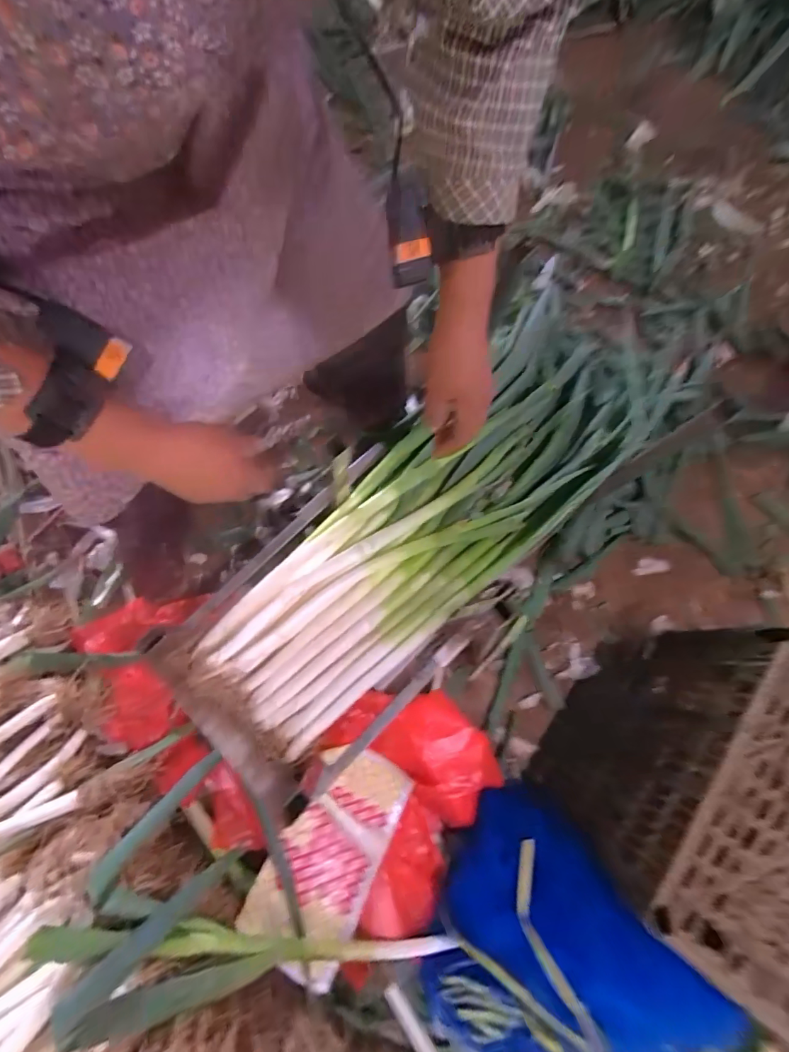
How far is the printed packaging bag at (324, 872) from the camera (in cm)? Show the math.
Edge pixels: (381, 756), (286, 975)
Physical size ≈ 38.1 cm
Apparent size = sqrt((381 - 286)^2 + (975 - 756)^2) = 239 px
Focal length ≈ 450 px
Depth = focal length * physical size / apparent size = 450 * 38.1 / 239 = 71.7 cm
